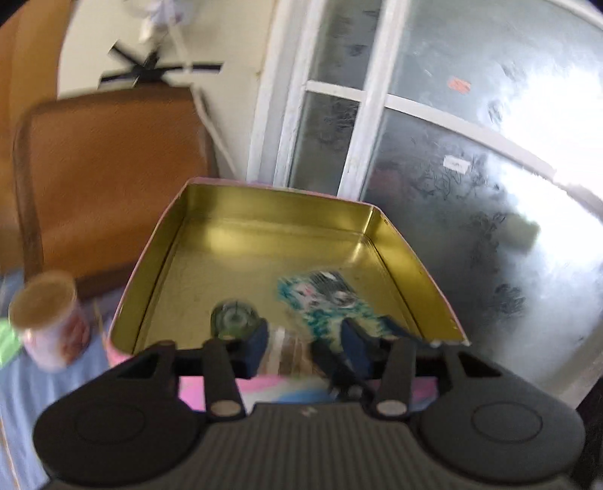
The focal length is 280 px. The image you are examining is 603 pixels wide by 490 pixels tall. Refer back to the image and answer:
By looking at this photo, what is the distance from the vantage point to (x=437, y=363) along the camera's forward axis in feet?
0.267

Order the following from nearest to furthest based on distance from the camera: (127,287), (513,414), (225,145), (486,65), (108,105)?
(513,414), (127,287), (486,65), (108,105), (225,145)

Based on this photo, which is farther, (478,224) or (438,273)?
(438,273)

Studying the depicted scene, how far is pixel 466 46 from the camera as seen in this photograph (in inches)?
10.10

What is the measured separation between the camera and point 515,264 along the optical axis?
319mm

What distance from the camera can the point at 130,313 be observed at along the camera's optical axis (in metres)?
0.194

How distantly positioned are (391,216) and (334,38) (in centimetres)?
36.5

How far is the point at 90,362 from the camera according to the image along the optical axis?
0.187 metres

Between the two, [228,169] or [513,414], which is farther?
[228,169]

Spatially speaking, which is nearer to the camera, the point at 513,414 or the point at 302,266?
the point at 513,414

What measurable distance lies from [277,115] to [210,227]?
304mm

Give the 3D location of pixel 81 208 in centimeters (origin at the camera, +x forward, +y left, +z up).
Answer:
(31.5, 34.1, 7.5)

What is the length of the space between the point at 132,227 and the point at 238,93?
1.095ft

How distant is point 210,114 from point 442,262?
49.1 cm

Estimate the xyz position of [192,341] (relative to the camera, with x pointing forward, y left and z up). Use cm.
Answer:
(23.9, 10.9, -7.8)

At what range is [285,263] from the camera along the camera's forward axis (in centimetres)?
37.4

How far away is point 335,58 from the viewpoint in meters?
0.434

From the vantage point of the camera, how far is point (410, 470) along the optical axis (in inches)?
1.53

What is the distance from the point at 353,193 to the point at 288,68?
1.006 feet

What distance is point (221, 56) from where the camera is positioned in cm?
40.8

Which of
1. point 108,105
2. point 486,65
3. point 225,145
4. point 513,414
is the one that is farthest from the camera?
point 225,145

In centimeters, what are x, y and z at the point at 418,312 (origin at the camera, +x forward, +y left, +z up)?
(30.8, -13.0, -6.3)

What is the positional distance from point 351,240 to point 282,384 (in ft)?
1.082
